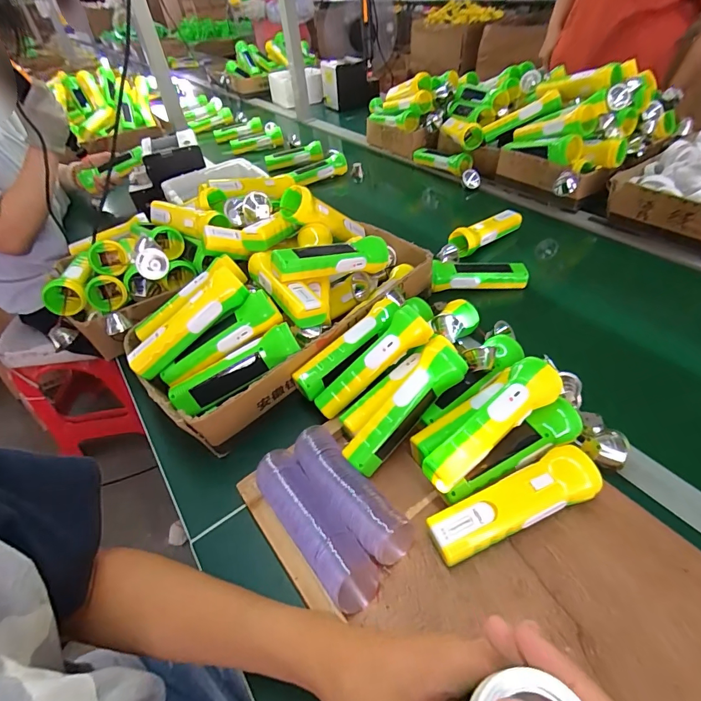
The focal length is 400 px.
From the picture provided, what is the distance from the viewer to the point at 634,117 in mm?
787

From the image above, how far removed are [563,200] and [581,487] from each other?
0.646 m

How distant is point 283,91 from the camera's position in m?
1.497

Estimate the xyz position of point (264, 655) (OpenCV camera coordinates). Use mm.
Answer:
(-60, 214, 279)

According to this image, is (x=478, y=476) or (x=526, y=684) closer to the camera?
(x=526, y=684)

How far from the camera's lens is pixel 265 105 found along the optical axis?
1.607m

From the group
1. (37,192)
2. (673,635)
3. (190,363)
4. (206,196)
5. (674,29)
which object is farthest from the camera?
(674,29)

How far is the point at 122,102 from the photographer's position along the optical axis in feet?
3.996

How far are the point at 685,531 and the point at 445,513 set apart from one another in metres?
0.227

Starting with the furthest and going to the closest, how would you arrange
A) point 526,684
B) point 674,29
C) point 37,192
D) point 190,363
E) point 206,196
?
point 674,29 → point 37,192 → point 206,196 → point 190,363 → point 526,684

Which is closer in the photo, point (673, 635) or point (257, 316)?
point (673, 635)

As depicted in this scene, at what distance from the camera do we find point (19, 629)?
0.795ft

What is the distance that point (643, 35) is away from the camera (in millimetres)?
1143

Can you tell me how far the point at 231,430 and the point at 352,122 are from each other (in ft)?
4.401

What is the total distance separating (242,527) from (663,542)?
40.3 cm

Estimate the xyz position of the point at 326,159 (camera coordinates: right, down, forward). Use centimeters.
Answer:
(-6.4, -50.2, 104.0)

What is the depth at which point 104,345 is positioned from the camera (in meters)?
0.587

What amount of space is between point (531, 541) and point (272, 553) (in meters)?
0.249

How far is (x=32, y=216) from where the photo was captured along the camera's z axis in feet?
2.724

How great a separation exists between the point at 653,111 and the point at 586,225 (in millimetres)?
302

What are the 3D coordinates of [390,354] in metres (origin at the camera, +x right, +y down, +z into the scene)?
(0.047, 0.005, 0.467)

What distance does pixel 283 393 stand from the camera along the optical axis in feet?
1.608

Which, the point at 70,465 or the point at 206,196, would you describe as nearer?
the point at 70,465
